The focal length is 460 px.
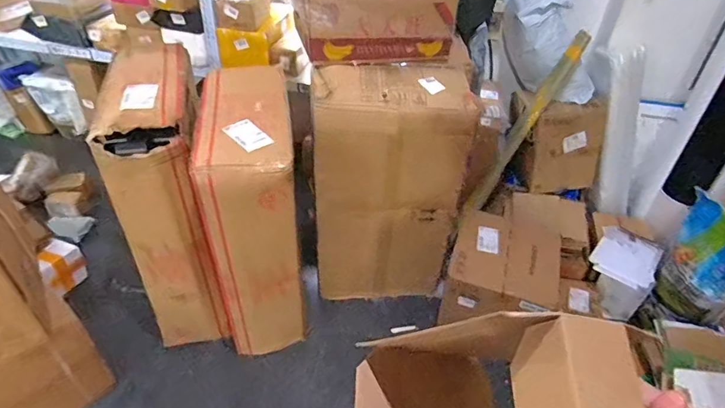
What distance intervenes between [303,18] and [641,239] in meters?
1.200

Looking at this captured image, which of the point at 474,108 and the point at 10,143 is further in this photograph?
the point at 10,143

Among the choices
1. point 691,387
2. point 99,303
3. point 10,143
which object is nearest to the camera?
point 691,387

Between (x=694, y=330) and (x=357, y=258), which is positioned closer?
(x=694, y=330)

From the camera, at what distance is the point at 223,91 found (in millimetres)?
1233

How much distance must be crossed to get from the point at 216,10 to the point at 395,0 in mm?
808

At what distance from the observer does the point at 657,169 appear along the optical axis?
128.7 centimetres

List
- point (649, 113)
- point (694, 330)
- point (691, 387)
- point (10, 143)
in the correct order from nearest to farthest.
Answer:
point (691, 387), point (694, 330), point (649, 113), point (10, 143)

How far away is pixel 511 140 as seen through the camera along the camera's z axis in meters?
1.528

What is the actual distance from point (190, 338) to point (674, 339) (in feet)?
4.587

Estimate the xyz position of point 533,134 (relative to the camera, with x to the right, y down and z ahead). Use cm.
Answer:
(58.2, -23.6, 147.8)

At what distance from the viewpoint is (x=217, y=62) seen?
177.1 centimetres

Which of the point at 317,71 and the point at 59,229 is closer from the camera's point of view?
the point at 317,71

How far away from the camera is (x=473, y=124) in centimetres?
118.3

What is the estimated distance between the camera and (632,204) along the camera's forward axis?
1.381 meters

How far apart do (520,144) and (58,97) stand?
1.969m

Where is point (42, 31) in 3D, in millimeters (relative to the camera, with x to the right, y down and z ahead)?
(-1213, -667, 1893)

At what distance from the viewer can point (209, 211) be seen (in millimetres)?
1092

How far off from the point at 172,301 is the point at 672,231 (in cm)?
148.6

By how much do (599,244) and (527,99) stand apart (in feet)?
1.784

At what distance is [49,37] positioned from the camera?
1.899m

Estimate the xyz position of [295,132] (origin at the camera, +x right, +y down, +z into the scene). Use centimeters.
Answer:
(-24.5, -27.6, 177.7)

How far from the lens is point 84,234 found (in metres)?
1.771
